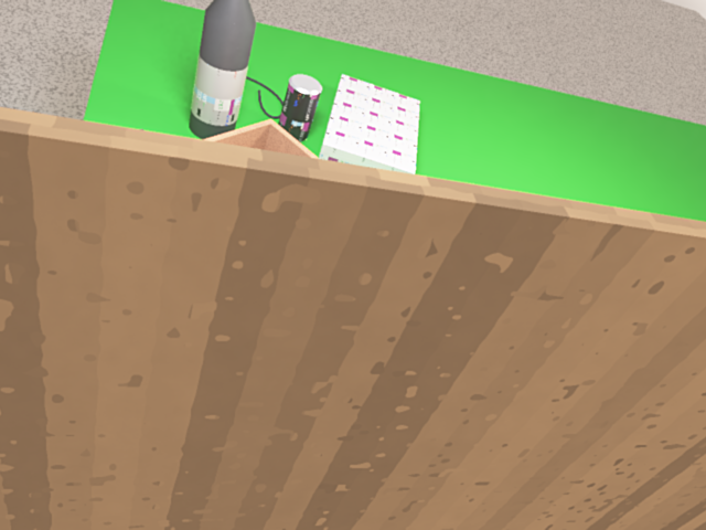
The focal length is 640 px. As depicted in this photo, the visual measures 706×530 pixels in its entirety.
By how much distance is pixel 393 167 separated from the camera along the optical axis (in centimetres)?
126.5

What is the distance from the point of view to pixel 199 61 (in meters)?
1.147

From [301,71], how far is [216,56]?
1.460 feet

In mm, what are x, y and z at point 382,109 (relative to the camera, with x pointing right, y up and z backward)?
(65, 341, -1406)

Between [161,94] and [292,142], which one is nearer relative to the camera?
[292,142]

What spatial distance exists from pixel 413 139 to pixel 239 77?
1.287ft

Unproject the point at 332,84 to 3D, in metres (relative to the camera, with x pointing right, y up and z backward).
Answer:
(-0.048, 0.432, -1.533)

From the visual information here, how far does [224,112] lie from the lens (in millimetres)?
1194

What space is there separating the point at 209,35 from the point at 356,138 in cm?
34.7

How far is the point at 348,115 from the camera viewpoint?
4.417 feet

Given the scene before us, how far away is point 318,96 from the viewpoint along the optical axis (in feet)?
4.122

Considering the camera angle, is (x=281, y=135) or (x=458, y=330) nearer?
(x=458, y=330)

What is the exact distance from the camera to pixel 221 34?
1087 mm

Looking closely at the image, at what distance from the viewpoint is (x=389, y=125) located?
53.91 inches

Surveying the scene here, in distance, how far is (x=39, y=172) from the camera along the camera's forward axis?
0.347 meters

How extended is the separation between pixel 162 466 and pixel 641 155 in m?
1.623

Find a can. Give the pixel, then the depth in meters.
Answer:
(299,106), 1.254 meters

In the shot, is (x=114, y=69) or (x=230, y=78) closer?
(x=230, y=78)

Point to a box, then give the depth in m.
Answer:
[372, 127], 1.341 m
